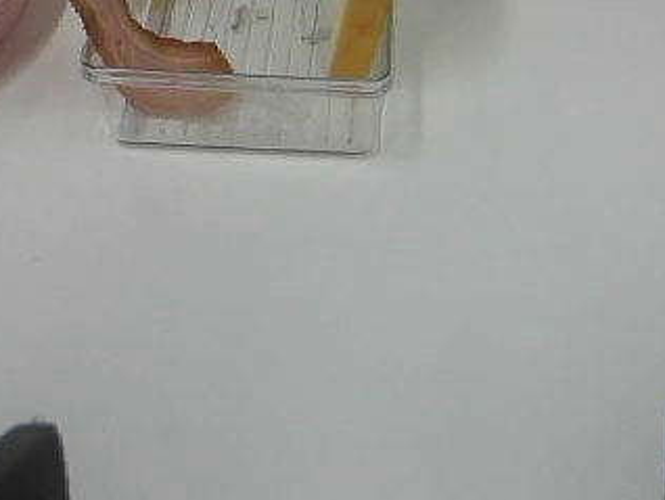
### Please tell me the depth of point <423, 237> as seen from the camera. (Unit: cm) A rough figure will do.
45 cm

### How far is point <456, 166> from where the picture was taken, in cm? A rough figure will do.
47 cm

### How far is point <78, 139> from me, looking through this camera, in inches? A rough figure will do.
19 in

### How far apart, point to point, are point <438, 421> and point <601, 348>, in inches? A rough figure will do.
3 in

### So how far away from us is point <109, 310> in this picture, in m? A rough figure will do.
0.42 m

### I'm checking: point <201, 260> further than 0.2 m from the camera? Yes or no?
Yes

